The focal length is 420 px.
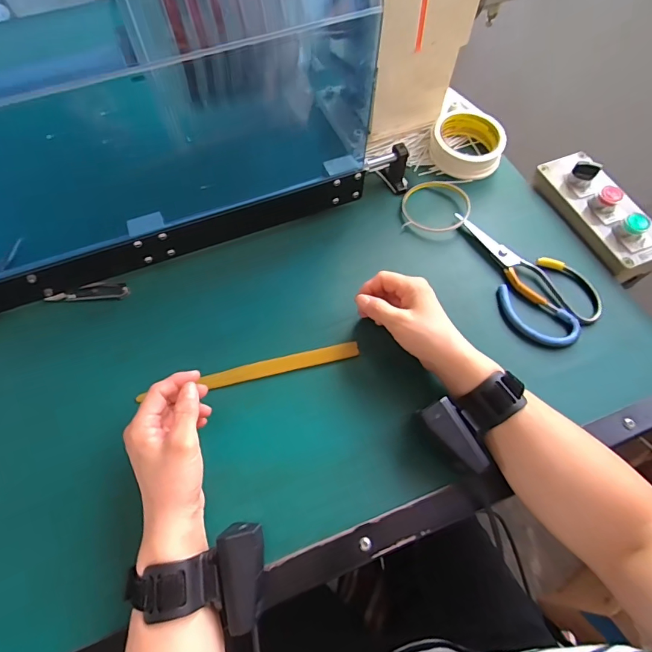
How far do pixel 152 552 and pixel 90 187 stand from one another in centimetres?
48.1

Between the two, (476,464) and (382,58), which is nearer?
(476,464)

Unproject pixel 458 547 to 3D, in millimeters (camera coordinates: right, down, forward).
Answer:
(171, 285, 551)

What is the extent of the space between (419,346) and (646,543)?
0.217 m

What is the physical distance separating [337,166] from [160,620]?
0.455m

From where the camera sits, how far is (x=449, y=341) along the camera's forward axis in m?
0.379

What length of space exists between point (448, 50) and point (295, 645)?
0.797 meters

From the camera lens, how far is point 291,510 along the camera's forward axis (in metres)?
0.399

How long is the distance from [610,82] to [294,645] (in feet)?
5.261

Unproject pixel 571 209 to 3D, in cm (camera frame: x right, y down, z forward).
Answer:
(31.0, -14.7, 53.8)

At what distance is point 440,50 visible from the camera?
0.515m

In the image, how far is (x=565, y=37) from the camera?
1425 millimetres

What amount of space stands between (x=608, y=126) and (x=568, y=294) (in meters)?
1.137

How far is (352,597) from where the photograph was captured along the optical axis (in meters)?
0.602

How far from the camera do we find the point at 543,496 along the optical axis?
1.179 feet

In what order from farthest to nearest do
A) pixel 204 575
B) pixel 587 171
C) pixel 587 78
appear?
1. pixel 587 78
2. pixel 587 171
3. pixel 204 575

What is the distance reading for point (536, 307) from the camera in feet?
1.579

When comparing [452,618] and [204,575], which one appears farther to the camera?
[452,618]

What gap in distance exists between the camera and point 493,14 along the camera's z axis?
22.03 inches

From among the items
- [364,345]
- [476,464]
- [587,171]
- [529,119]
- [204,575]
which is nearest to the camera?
[204,575]

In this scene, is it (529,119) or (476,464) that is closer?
(476,464)

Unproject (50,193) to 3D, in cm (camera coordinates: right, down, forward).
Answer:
(-37.6, -18.1, 56.3)

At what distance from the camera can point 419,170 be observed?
573 mm
